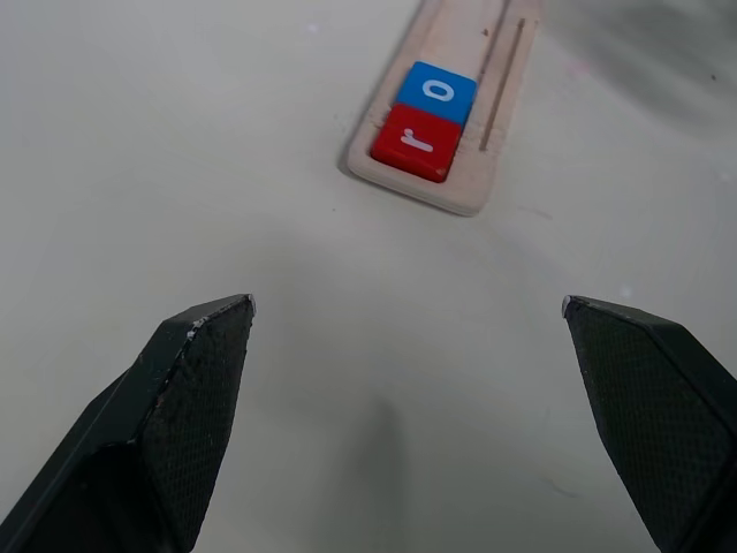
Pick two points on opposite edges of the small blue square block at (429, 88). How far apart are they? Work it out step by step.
True size ≈ 3.1 cm
Edge pixels: (406, 80), (471, 103)
Apparent size = √((471 - 406)² + (103 - 80)²) = 69 px
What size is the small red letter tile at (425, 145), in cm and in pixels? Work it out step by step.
True size ≈ 3.1 cm
Edge pixels: (381, 129), (452, 155)
Apparent size = √((452 - 381)² + (155 - 129)²) = 76 px
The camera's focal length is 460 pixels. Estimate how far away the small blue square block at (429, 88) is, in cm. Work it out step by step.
Depth = focal length · true size / apparent size = 460 · 3.1 / 69 = 20.7 cm
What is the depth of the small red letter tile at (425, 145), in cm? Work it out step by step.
Depth = focal length · true size / apparent size = 460 · 3.1 / 76 = 18.8 cm
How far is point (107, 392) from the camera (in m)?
0.064
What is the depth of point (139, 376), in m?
0.065
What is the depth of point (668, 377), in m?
0.067
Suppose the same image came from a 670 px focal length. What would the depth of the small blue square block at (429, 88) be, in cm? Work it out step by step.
Depth = focal length · true size / apparent size = 670 · 3.1 / 69 = 30.1 cm
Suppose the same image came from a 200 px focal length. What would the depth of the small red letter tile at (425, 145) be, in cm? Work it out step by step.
Depth = focal length · true size / apparent size = 200 · 3.1 / 76 = 8.2 cm
